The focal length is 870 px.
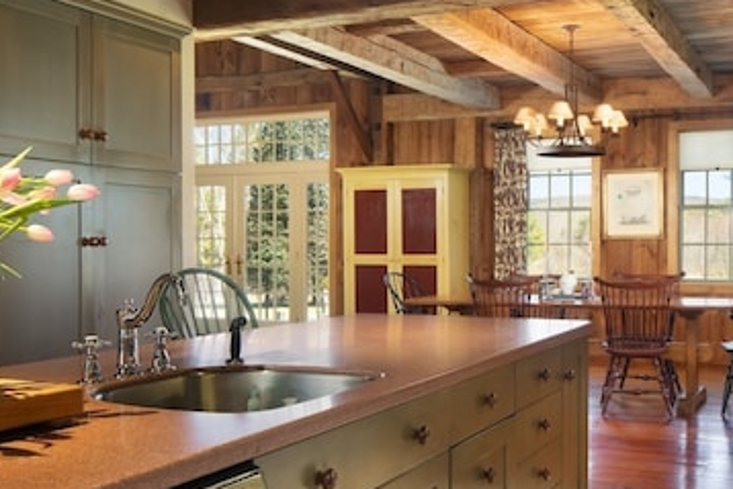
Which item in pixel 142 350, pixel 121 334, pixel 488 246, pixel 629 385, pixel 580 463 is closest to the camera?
pixel 121 334

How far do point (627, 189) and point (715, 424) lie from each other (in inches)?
115

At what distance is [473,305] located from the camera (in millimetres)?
6258

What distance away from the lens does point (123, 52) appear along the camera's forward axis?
3.53m

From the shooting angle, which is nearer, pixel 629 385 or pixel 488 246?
pixel 629 385

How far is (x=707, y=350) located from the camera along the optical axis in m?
7.09

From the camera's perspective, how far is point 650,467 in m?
4.18

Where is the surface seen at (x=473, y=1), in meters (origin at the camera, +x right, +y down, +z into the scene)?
(0.46, -1.04, 3.65)

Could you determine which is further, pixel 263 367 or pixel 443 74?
pixel 443 74

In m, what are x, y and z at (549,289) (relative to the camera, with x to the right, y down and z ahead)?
(1.48, 0.36, 6.87)

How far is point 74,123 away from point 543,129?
3.56m

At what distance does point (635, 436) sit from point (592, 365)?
2745 mm

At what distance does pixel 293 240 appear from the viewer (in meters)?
8.41

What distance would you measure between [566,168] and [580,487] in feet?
17.0

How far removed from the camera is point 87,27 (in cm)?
334

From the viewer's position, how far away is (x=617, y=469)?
13.7 feet

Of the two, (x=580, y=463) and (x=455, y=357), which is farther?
(x=580, y=463)

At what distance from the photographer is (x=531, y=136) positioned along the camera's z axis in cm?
603

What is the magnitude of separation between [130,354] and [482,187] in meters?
6.29

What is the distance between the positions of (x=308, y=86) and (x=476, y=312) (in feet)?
9.68

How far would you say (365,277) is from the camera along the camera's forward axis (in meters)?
7.87

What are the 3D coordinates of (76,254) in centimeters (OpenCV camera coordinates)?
(-103, 4, 327)

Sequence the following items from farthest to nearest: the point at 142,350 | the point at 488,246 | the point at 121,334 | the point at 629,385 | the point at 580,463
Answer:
the point at 488,246 → the point at 629,385 → the point at 580,463 → the point at 142,350 → the point at 121,334
